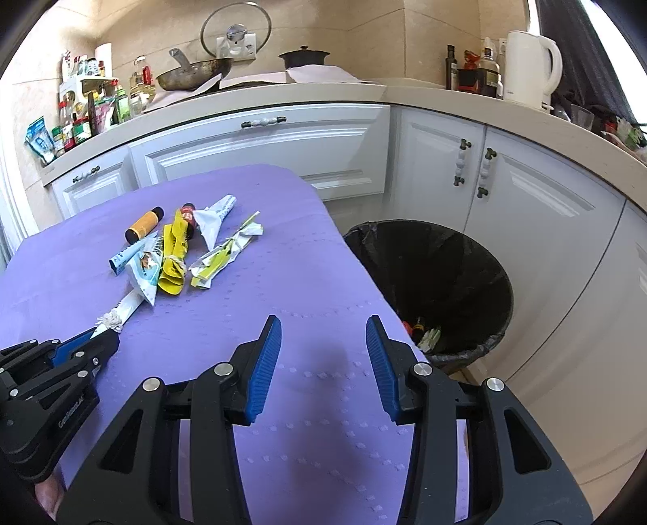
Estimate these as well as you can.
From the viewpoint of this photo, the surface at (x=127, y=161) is 20 inches away.
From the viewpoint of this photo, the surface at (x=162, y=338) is 6 inches away.
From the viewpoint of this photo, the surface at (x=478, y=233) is 20 inches away.
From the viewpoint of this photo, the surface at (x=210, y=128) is 21 inches away.
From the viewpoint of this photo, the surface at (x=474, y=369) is 23 inches away.
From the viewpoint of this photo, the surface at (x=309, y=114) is 24 inches away.
